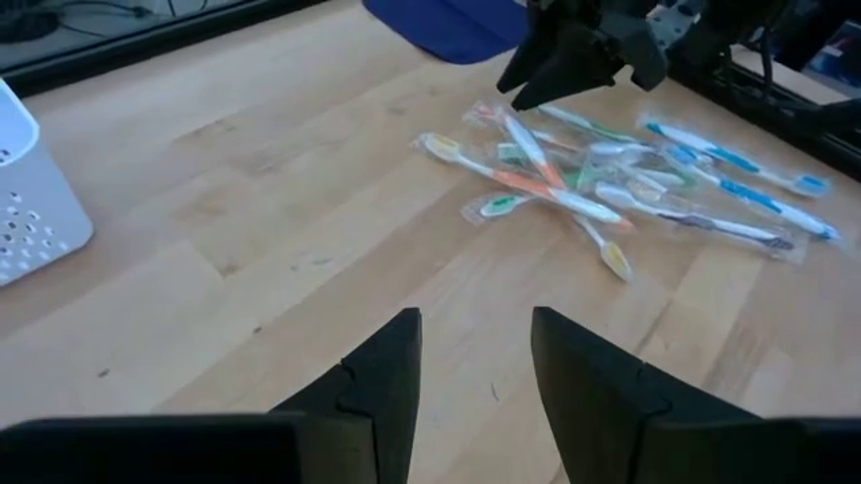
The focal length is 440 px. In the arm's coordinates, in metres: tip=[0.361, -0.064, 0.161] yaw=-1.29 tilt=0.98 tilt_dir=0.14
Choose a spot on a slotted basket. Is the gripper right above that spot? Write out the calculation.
Slotted basket: pixel (46, 226)
Going straight down, the gripper lands at: (391, 450)
Offset right in the picture ≈ -0.216 m
Offset up in the picture ≈ 0.110 m
Picture right, in the arm's axes = (cos(yaw), sin(yaw)) = (cos(-1.29), sin(-1.29)) = (0.277, -0.961)
Picture up, in the arm's axes = (-sin(yaw), cos(yaw)) = (0.961, 0.277)
Move = offset right × picture right + offset up × picture up = -0.216 × (0.277, -0.961) + 0.110 × (0.961, 0.277) = (0.046, 0.238) m
Target = tip + move = (0.361, -0.064) + (0.046, 0.238) = (0.407, 0.174) m
Length of the move = √(0.046² + 0.238²) = 0.242 m
Lined up (within 0.02 m)? 0.242 ≥ 0.02, so no
